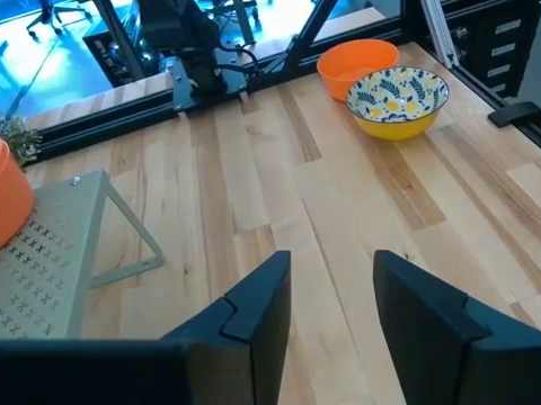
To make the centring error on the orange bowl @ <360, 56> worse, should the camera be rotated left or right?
left
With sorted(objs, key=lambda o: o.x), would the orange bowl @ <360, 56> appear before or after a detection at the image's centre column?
after
